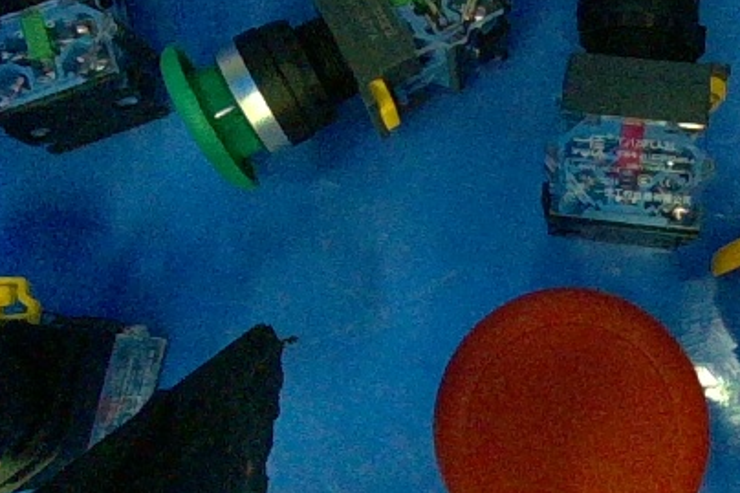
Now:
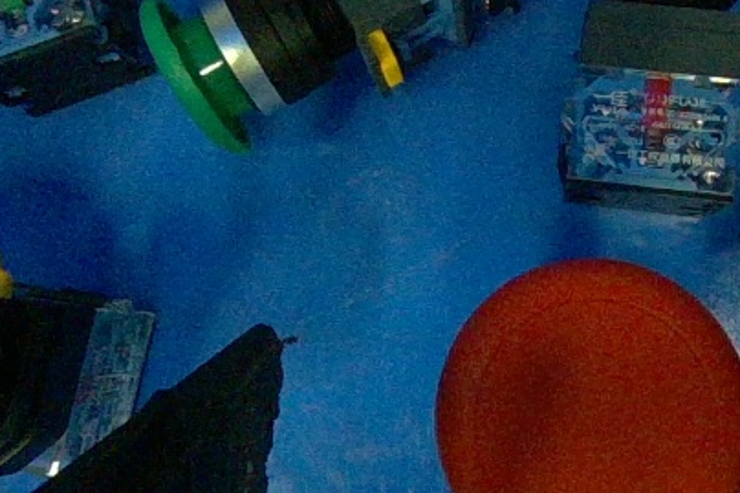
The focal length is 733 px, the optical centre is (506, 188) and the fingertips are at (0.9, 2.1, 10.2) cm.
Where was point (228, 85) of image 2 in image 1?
[239, 127]
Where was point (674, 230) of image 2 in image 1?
[648, 261]
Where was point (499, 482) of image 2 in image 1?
[488, 484]
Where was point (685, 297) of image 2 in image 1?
[658, 323]
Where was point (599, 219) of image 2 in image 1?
[579, 251]
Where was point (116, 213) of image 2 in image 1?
[132, 244]
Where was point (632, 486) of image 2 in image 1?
[607, 484]
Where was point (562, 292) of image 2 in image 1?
[545, 316]
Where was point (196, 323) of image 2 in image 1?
[206, 347]
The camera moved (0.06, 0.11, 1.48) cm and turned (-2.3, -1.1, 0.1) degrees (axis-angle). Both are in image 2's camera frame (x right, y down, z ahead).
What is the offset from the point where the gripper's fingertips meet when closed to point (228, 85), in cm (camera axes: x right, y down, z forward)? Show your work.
Match in image 1: (239, 127)
Lens distortion: small
Without the rotation = (239, 127) rotated by (2.3, 1.1, -0.1) degrees = (254, 98)
Disparity in x = 254 − 228 = 26 px
Pixels from centre = 254 − 506 = -252 px
Depth = (focal length × move right − pixels from centre × move ahead) / disparity = (733 × 0.06 − (-252) × 1.48) / 26 = (43.98 − (-372.96)) / 26 = 416.94 / 26 = 16.0 cm
Right of the camera = (x − centre x) × depth / focal length = (228 − 506) × 16.0 / 733 = -6.1 cm
Down from the camera = (y − centre y) × depth / focal length = (85 − 188) × 16.0 / 733 = -2.2 cm
From the fingertips = (right, down, depth) − fingertips = (-6.1, -2.2, 16.0) − (0.9, 2.1, 10.2) = (-7.0, -4.3, 5.8) cm
Between the fingers? no
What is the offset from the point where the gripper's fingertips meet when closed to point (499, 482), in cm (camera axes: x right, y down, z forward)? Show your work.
Match in image 1: (488, 484)
Lens distortion: small
Without the rotation = (488, 484) rotated by (2.3, 1.1, -0.1) degrees = (503, 450)
Disparity in y = 450 − 482 = -32 px
Pixels from centre = 450 − 188 = 262 px
Depth = (focal length × move down − pixels from centre × move ahead) / disparity = (733 × 0.11 − 262 × 1.48) / (-32) = (80.63 − 387.76) / (-32) = -307.13 / (-32) = 9.6 cm
Right of the camera = (x − centre x) × depth / focal length = (499 − 506) × 9.6 / 733 = -0.1 cm
Down from the camera = (y − centre y) × depth / focal length = (482 − 188) × 9.6 / 733 = 3.9 cm
From the fingertips = (right, down, depth) − fingertips = (-0.1, 3.9, 9.6) − (0.9, 2.1, 10.2) = (-1.0, 1.8, -0.6) cm
Between the fingers? maybe
